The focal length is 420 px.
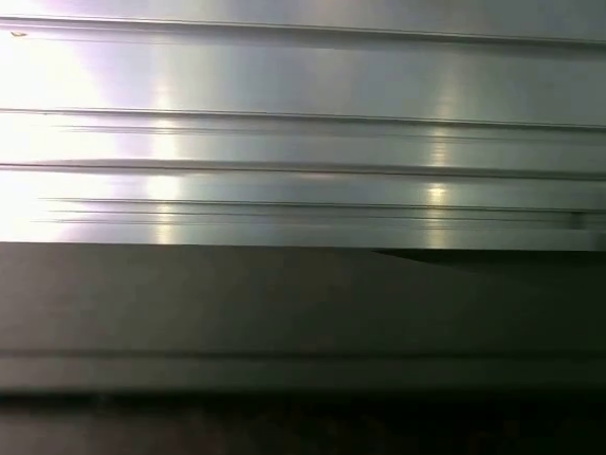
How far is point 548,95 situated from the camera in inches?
7.98

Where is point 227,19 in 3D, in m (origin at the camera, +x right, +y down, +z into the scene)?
(-0.033, -0.092, 0.186)

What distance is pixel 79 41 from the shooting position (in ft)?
0.602

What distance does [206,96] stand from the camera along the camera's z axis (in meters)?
0.191

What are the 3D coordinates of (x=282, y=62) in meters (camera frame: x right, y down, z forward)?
(-0.009, -0.075, 0.192)

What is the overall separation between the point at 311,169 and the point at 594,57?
0.146m

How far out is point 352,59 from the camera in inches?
7.64

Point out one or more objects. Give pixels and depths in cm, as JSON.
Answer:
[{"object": "ribbed metal table", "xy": [300, 139], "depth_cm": 20.0}]

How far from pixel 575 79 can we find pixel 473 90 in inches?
2.00

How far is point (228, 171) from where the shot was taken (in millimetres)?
203

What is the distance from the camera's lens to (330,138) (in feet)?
0.659

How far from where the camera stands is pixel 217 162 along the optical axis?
0.199 m

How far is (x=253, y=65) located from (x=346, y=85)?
44 mm

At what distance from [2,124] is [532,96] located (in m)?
0.248

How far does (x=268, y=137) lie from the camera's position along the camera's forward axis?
199 millimetres
